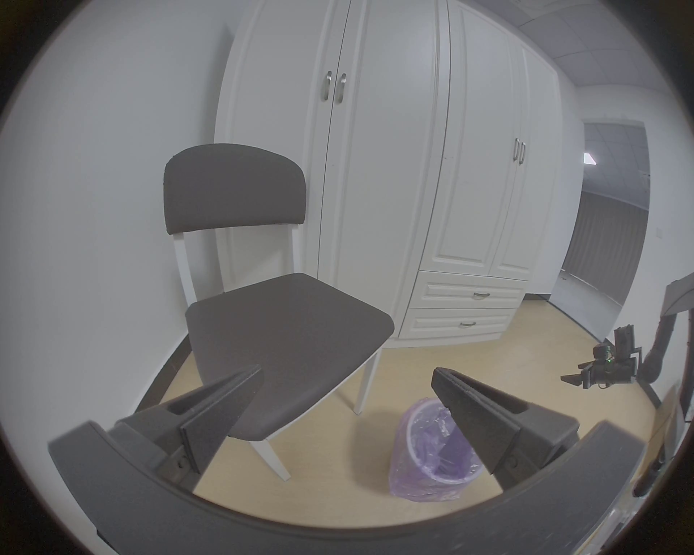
From where this photo was taken, how far away is the spot at (442, 276)? A rough figure will do. Tell me briefly.
About 75 cm from the camera.
What's the depth to the spot at (357, 339)? A rough figure will do. Tell me briefly.
Somewhere near 35 cm.
Measure how far the spot at (231, 125) and the spot at (403, 281) are from each other. A rough figure will do. Tell me briefly.
Approximately 86 cm.
Ranking the spot at (231, 125) and the spot at (177, 336) by distance from the camera, which comes out farther? Tell me briefly.
The spot at (177, 336) is the more distant one.
What's the camera's distance to the spot at (403, 281)? A rough figure will do. Tell me briefly.
Its depth is about 75 cm.
